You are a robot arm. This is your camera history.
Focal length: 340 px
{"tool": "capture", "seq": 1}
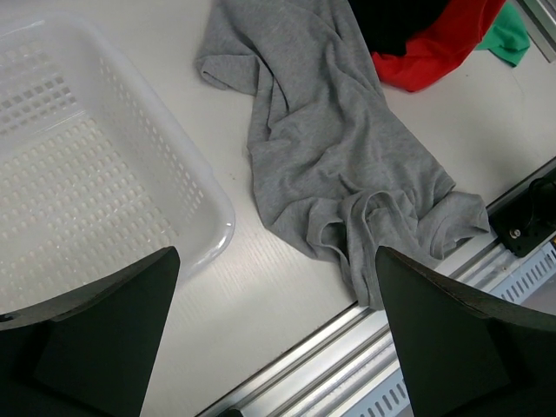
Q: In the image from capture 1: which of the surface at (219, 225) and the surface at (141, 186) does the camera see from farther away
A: the surface at (141, 186)
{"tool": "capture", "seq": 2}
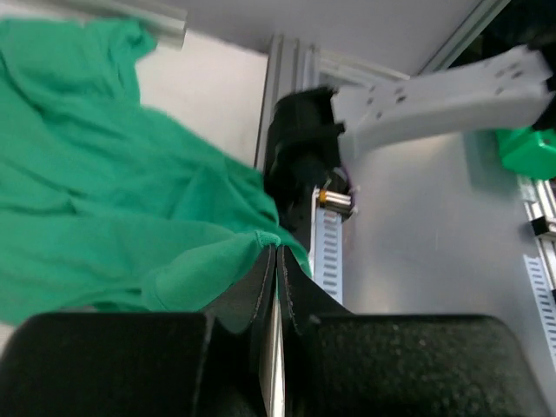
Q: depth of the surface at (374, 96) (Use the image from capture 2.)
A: 13.5 inches
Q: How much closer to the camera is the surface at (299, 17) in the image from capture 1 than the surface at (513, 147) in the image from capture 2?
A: 7.8 inches
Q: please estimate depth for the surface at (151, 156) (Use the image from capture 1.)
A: 13.5 inches
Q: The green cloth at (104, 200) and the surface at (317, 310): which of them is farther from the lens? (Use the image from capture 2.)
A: the green cloth at (104, 200)
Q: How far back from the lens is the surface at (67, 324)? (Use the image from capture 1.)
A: 2.9 inches
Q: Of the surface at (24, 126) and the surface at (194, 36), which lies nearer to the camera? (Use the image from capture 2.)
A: the surface at (24, 126)
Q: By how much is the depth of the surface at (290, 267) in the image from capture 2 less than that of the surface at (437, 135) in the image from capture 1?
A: 15.0 inches
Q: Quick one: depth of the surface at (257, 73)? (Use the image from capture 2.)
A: 21.8 inches
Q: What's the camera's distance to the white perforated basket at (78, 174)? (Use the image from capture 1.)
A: 14.4 inches
